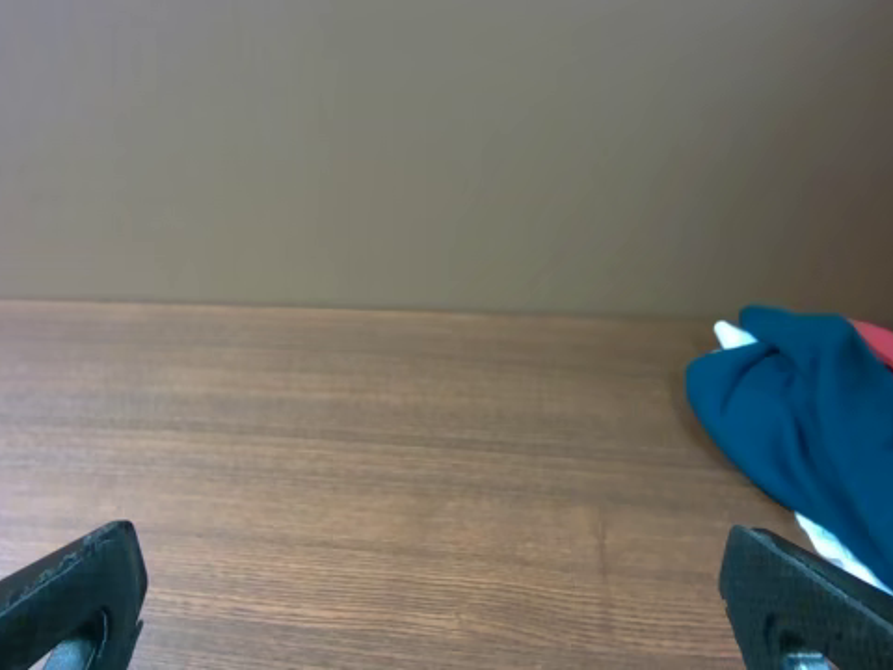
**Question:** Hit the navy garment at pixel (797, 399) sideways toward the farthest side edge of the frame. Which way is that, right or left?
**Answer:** left

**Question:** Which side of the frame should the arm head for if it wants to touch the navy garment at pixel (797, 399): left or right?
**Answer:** right

